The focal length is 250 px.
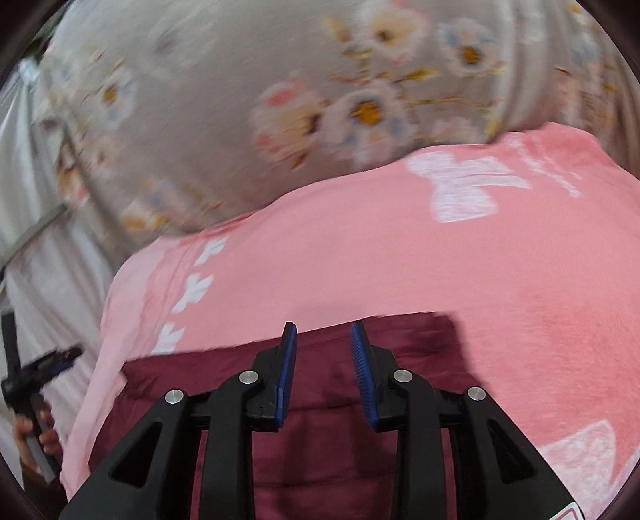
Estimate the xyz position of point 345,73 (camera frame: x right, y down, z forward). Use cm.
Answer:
(4.8, -39.4, 38.6)

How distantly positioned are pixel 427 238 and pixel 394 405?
310 mm

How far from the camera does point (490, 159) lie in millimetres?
431

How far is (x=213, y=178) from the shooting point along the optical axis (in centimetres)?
55.5

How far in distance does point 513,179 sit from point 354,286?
1.258 ft

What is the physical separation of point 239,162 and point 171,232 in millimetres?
360

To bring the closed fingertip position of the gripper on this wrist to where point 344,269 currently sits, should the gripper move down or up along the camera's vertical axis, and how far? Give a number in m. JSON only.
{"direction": "up", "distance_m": 0.034}

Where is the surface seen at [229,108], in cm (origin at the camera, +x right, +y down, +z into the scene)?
(-19.4, -33.7, 41.8)

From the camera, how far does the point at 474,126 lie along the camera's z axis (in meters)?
0.446

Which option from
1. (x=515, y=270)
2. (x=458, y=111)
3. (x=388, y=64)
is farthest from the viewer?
(x=458, y=111)

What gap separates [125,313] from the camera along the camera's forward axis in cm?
52.2

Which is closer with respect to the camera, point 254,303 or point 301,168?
point 254,303

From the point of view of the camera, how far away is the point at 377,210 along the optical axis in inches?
16.96

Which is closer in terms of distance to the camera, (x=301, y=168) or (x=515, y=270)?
(x=515, y=270)

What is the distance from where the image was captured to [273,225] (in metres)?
0.548

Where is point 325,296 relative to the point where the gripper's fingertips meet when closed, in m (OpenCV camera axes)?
(0.004, 0.003, 0.215)

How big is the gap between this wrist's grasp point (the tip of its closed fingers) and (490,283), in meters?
0.218

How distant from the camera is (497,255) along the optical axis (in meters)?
0.256

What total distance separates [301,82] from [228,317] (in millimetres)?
475

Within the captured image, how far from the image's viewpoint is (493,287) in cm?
22.8

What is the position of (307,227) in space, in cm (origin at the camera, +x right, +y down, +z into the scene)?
(-2.8, -8.0, 48.8)

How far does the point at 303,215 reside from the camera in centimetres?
51.8

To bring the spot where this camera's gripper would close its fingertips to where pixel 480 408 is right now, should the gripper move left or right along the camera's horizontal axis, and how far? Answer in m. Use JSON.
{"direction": "right", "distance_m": 0.049}

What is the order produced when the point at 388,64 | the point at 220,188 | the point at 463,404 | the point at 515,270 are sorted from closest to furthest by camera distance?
the point at 463,404 → the point at 515,270 → the point at 388,64 → the point at 220,188

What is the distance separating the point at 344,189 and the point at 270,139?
0.202 meters

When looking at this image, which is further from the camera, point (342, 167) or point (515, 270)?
point (342, 167)

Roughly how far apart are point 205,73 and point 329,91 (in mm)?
266
